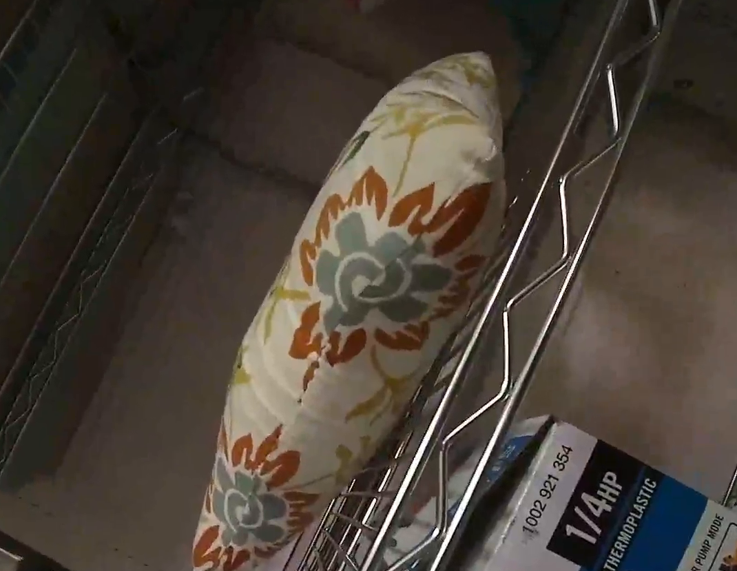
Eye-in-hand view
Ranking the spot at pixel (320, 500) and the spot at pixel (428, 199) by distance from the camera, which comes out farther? the spot at pixel (320, 500)
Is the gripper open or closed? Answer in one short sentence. The gripper isn't visible, so it can't be told.
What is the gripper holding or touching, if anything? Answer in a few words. can't tell, no gripper in view
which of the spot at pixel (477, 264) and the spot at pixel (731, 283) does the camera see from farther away the spot at pixel (731, 283)
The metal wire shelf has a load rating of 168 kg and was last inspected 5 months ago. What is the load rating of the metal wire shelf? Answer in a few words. 168 kg
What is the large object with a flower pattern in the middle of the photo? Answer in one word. cushion
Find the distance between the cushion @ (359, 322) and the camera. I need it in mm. approximately 315 mm
